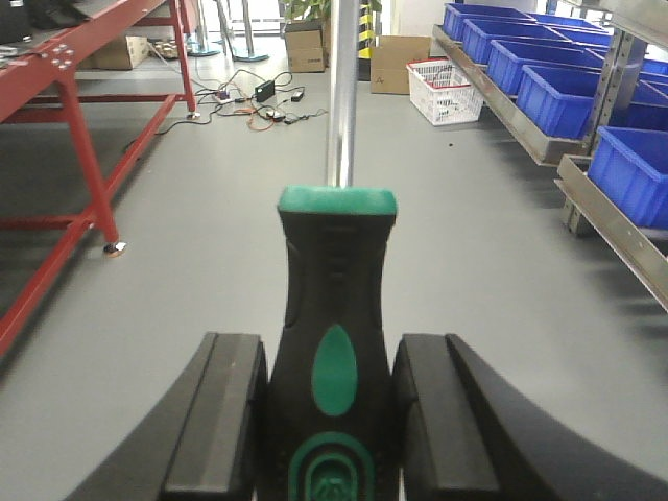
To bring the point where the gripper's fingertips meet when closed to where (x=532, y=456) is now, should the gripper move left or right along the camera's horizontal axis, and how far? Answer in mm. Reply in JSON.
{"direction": "right", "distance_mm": 28}

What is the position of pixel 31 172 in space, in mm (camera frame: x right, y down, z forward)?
(-1505, -301, 2609)

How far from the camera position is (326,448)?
97 millimetres

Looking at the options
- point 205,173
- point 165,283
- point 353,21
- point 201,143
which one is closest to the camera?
point 353,21

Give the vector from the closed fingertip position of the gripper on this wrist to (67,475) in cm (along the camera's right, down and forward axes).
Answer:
(-63.5, 55.2, 112.6)

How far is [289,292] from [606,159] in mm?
1734

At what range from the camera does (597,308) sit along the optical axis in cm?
170.9

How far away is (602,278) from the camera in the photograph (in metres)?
1.83

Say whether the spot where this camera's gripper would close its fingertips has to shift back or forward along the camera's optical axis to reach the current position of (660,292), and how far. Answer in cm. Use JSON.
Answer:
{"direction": "forward", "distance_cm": 120.6}

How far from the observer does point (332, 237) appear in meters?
0.10

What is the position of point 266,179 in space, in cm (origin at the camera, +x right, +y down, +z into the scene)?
(-31.8, -26.0, 248.9)

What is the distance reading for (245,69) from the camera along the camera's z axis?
12.977 feet

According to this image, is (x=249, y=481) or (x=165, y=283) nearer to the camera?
(x=249, y=481)

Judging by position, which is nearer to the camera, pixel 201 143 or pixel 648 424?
pixel 648 424

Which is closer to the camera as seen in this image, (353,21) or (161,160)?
(353,21)

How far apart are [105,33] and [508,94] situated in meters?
1.67

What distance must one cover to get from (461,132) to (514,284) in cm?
135.2

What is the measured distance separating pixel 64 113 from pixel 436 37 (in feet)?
8.08

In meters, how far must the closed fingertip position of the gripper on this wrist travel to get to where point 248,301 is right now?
1.68

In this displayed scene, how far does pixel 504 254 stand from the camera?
1960mm

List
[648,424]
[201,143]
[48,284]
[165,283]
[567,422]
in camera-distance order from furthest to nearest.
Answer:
1. [201,143]
2. [165,283]
3. [48,284]
4. [567,422]
5. [648,424]

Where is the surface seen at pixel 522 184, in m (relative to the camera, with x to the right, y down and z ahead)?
(0.880, -0.226, 2.407)

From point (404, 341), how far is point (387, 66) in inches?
137.36

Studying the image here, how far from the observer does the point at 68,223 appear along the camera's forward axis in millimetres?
1940

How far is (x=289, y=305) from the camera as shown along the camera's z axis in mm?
106

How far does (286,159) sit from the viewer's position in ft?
8.76

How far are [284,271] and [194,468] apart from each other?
181.9 centimetres
